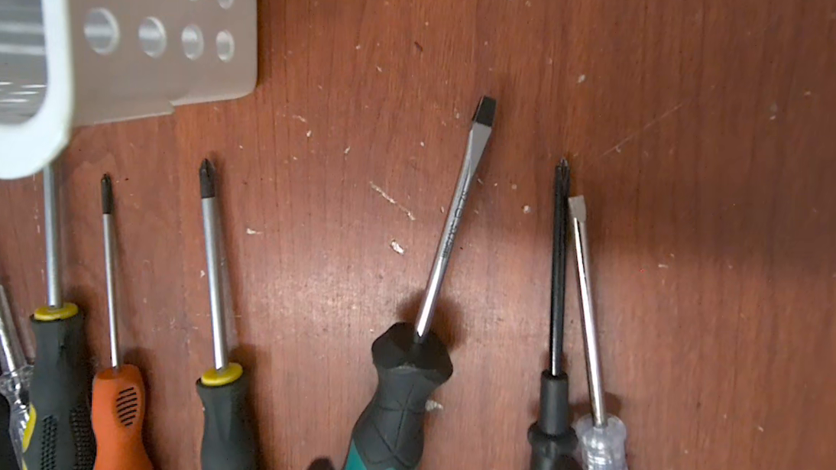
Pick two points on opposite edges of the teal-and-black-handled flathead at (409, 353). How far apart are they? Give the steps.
True size: about 2.7 cm
Edges: (372, 345), (453, 364)
Size in pixels = sqrt((453 - 372)^2 + (364 - 345)^2) = 83 px
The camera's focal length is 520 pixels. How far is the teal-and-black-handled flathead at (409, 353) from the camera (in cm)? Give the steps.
Depth = focal length * true size / size in pixels = 520 * 2.7 / 83 = 16.9 cm
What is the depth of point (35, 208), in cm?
21.5
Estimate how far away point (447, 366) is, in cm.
16.9
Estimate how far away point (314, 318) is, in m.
0.19
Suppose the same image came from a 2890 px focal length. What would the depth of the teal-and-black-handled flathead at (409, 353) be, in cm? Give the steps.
Depth = focal length * true size / size in pixels = 2890 * 2.7 / 83 = 94.0 cm
